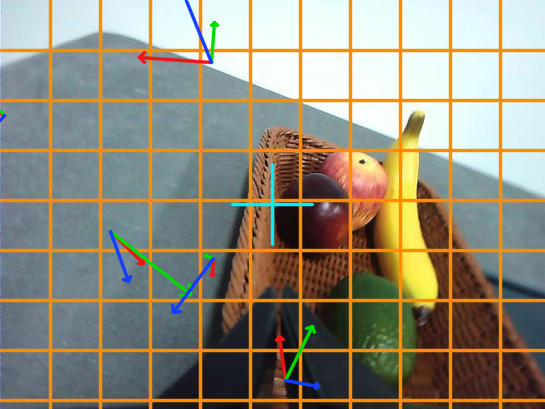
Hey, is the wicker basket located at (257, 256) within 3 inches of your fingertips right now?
No.
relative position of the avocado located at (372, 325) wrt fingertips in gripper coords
In gripper coordinates, the offset from the fingertips to the avocado located at (372, 325) is 2.0 inches to the right, 2.7 inches down and 3.0 inches forward.
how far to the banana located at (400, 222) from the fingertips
Measured from the fingertips, the banana located at (400, 222) is 9.8 inches away.
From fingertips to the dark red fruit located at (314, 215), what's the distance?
The dark red fruit located at (314, 215) sits 7.0 inches from the gripper's fingertips.
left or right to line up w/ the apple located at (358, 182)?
To bring the tool in line with the apple located at (358, 182), nudge it right.
